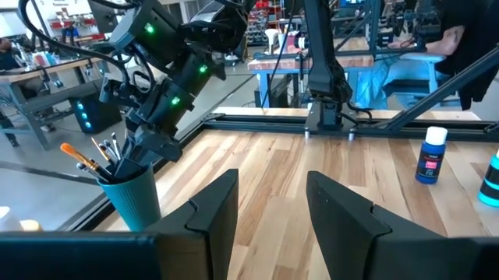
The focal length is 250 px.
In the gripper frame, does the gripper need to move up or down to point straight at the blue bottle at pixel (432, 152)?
down
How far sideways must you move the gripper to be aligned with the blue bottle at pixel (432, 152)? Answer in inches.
right by 11.5
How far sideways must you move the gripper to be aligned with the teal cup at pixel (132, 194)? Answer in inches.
left by 7.4
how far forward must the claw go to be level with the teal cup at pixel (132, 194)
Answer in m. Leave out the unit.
0.229
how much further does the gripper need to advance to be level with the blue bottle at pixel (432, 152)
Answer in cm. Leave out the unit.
29.1
